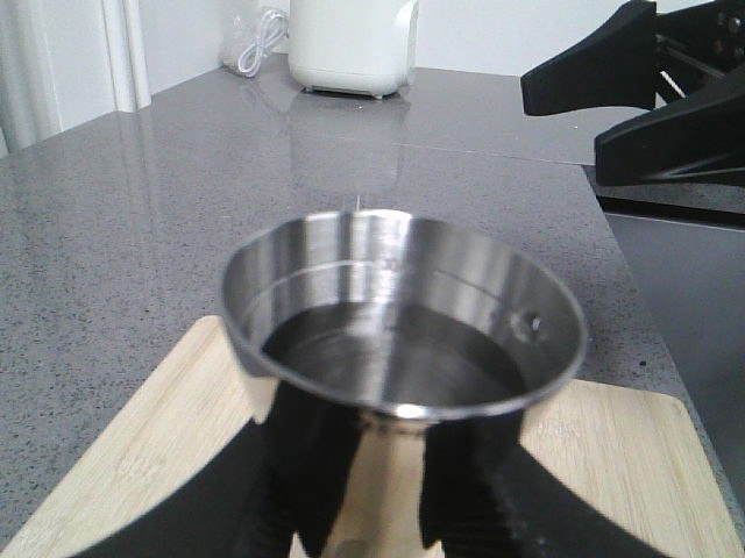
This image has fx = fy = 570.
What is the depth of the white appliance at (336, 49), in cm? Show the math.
Actual size ≈ 21.2 cm
Edges: (288, 49), (414, 49)
Size in pixels = 414 − 288 = 126 px
Distance from the camera = focal length × actual size / size in pixels = 570 × 21.2 / 126 = 95.9 cm
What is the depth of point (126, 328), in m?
0.36
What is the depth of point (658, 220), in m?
0.74
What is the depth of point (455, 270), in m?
0.10
